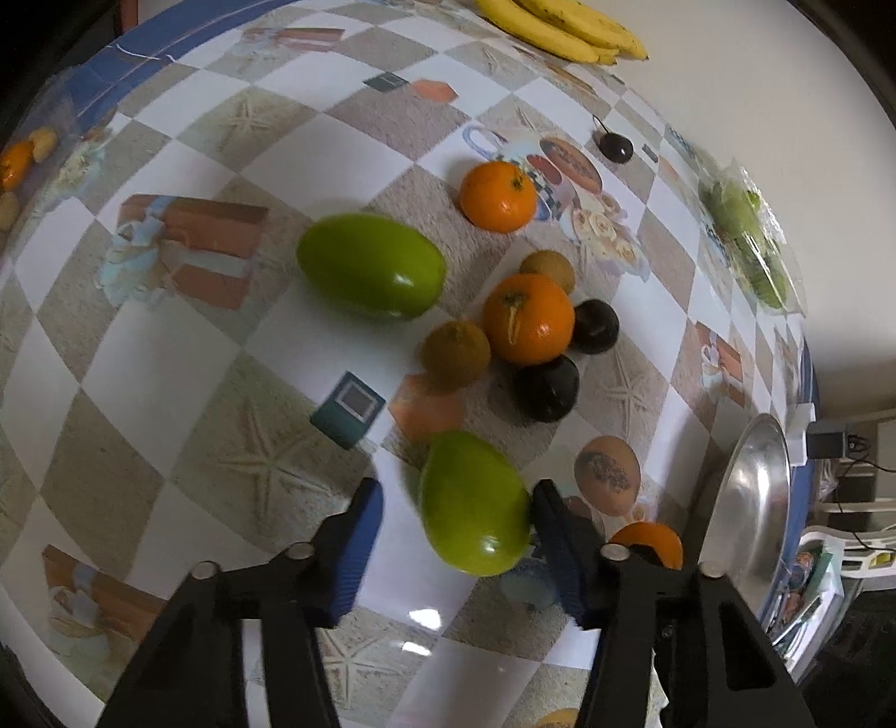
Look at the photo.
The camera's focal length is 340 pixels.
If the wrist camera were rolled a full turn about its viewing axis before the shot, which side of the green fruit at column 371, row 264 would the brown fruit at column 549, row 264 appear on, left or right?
right
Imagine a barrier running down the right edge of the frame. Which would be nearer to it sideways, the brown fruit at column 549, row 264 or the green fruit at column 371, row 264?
the brown fruit
